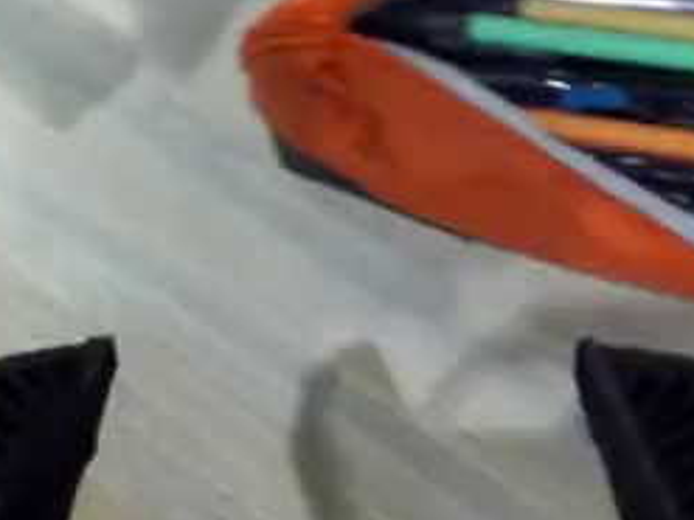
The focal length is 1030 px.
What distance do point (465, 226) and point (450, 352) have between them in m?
0.061

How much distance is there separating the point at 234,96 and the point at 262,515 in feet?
0.557

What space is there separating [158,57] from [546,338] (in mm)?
193

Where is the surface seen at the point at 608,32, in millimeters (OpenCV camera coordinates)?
(89, -78, 353)

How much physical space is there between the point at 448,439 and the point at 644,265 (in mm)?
120

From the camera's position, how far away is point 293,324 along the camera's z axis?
16.19 inches

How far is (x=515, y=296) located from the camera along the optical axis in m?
0.395

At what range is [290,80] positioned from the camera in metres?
0.340

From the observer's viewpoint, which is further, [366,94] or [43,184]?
[43,184]

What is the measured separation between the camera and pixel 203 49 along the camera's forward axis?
42.0 cm

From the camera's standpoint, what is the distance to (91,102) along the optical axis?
0.429 meters

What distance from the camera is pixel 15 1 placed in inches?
17.16

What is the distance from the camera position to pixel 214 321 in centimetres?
41.8

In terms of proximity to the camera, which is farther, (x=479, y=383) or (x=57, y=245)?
(x=57, y=245)

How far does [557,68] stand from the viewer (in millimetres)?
353

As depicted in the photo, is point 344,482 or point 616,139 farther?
point 344,482

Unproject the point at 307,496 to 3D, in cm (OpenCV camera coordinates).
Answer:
(-1.6, 9.5, 40.9)

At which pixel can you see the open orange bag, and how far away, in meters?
(605, 68), 0.355 meters
